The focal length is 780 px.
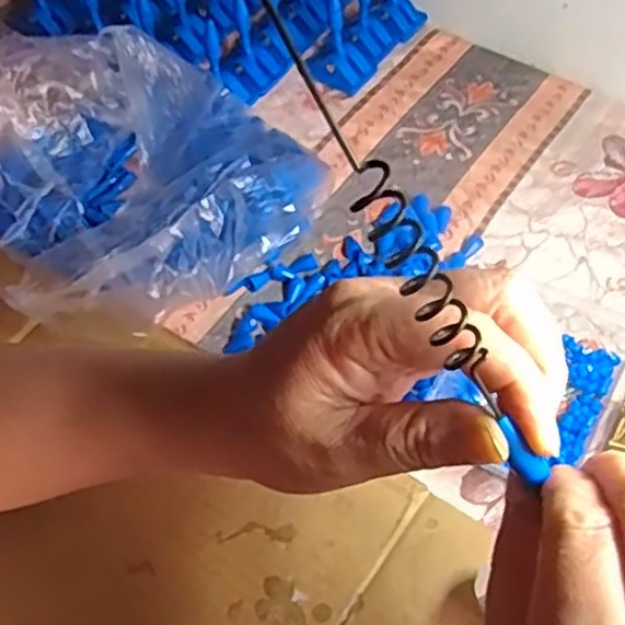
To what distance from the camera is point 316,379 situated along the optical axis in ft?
0.749

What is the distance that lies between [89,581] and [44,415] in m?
0.129

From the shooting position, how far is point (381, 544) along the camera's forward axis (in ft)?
1.191

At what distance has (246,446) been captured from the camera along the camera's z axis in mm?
247

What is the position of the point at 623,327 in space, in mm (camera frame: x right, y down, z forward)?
(176, 9, 428)

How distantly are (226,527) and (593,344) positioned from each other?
22.0 centimetres

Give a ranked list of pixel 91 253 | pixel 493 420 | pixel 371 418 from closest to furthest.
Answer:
pixel 493 420
pixel 371 418
pixel 91 253

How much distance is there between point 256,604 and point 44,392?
5.58 inches

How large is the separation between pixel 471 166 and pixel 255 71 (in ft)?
0.549

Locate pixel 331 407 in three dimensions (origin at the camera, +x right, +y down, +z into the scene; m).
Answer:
(0.006, 0.029, 0.230)

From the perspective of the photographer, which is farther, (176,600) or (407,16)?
(407,16)

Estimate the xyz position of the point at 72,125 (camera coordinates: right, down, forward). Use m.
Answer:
(-0.144, -0.111, 0.505)

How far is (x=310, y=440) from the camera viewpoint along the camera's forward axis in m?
0.230

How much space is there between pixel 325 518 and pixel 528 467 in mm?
182

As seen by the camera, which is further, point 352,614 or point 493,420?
point 352,614

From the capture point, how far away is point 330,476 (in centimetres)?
23.2

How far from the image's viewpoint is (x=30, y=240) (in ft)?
1.545

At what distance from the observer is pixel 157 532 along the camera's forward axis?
0.374m

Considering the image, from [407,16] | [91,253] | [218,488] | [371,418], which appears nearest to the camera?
[371,418]

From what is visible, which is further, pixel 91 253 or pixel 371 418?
pixel 91 253

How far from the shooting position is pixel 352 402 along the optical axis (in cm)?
23.2

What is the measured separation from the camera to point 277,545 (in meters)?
0.366

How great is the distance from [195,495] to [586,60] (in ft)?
1.324
